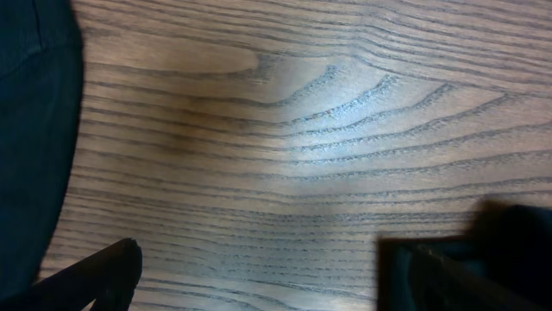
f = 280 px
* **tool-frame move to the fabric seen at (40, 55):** left: 0.11 m, up: 0.06 m and forward: 0.07 m
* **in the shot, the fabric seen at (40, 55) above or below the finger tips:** above
